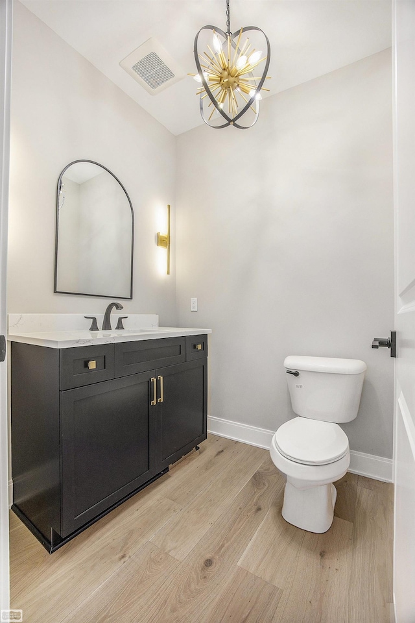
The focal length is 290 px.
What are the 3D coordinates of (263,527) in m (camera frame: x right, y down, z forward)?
(0.27, 1.05, 1.42)

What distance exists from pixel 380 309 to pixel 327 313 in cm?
31

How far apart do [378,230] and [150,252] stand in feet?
5.45

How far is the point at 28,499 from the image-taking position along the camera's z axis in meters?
1.39

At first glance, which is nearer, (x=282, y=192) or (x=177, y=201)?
(x=282, y=192)

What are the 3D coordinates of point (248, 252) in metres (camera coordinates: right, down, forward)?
(0.32, -0.46, 2.26)

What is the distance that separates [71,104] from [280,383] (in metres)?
2.30

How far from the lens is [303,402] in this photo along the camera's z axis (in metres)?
1.78

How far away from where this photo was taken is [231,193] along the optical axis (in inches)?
92.3

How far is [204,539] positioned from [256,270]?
1677 mm

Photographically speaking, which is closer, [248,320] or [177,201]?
[248,320]

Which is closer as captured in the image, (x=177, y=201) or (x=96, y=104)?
(x=96, y=104)

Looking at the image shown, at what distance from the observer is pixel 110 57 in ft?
6.14

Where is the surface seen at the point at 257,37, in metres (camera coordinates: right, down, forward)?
(0.30, -1.63, 1.73)

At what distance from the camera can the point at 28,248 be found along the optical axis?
1.58m

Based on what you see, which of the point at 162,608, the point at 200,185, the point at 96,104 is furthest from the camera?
the point at 200,185

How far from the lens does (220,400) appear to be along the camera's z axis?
95.0 inches

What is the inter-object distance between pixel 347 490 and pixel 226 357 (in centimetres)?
116

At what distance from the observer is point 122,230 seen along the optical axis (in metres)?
2.15

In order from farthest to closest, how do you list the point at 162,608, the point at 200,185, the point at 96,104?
the point at 200,185, the point at 96,104, the point at 162,608

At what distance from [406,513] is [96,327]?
5.73 ft

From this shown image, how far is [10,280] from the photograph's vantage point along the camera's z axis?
1.50 metres

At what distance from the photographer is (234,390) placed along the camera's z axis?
2336 millimetres
